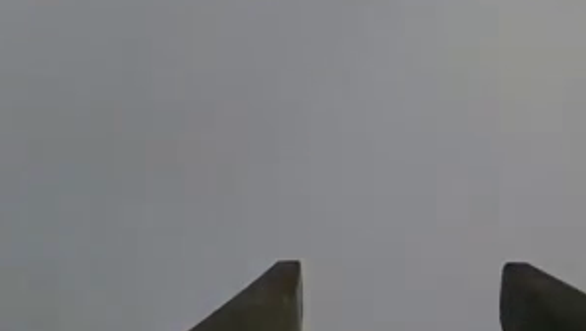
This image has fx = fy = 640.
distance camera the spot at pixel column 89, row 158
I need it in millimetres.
approx. 280 mm

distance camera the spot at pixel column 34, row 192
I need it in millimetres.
approx. 266 mm

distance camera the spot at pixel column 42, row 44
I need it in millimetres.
approx. 290 mm

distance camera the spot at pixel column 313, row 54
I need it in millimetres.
approx. 356 mm

